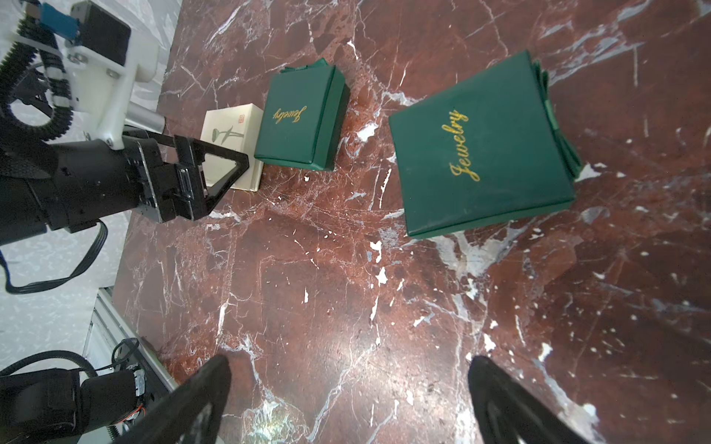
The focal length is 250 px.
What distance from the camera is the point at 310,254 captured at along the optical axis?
251mm

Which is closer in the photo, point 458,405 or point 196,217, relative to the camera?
point 458,405

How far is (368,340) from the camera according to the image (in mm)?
205

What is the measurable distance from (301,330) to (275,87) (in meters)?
0.23

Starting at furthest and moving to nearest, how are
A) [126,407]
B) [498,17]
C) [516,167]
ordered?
1. [126,407]
2. [498,17]
3. [516,167]

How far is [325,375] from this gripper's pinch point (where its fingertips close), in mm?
149

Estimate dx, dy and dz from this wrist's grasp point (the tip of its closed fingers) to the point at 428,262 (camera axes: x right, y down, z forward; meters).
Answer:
(0.060, -0.023, 0.092)

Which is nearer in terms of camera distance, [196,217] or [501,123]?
[501,123]

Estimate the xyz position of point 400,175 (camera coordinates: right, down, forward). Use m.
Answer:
(0.036, -0.030, 0.170)

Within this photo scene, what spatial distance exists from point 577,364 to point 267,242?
0.27m

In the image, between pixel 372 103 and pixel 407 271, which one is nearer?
pixel 407 271

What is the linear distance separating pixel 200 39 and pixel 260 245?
1.385ft

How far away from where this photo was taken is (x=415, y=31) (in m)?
0.22

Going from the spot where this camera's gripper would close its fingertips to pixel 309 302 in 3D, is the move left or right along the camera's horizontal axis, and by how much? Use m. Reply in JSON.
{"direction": "left", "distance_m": 0.037}

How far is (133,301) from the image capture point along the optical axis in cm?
46.4

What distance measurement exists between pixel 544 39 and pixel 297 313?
0.28 m

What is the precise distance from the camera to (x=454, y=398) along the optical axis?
16.7 cm

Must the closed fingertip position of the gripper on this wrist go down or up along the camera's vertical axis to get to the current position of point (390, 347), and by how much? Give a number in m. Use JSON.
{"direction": "down", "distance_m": 0.040}

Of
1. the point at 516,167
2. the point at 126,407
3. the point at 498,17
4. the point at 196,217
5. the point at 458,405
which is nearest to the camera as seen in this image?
the point at 516,167

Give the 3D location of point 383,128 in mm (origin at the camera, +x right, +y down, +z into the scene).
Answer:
(33, -79, 225)

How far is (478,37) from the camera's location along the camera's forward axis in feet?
0.63

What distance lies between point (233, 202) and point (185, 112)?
9.77 inches

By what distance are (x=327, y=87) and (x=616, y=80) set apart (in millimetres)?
193

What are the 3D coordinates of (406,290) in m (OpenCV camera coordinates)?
(0.046, 0.049, 0.193)

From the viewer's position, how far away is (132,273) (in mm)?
484

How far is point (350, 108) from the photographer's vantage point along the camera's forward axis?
24.9 centimetres

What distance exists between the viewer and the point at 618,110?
0.468 feet
